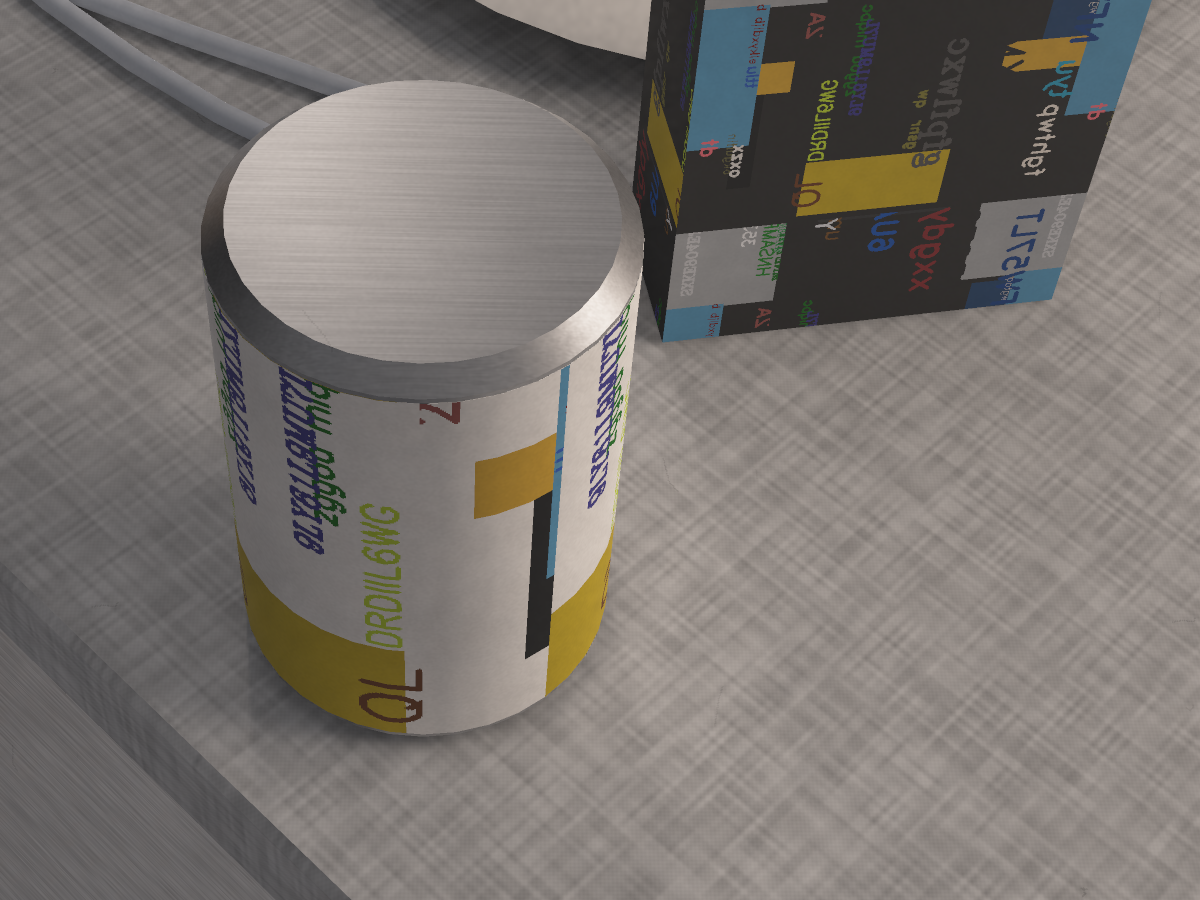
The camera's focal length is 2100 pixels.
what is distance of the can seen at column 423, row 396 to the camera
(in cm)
32.8 centimeters
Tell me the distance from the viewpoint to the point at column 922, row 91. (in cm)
43.4 centimeters
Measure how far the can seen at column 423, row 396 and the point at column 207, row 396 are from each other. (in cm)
14.7 centimeters
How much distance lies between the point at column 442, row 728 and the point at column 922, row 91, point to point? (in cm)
16.3 centimeters
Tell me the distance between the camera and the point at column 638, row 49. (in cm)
52.2 centimeters
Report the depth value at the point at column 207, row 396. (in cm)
46.3 centimeters
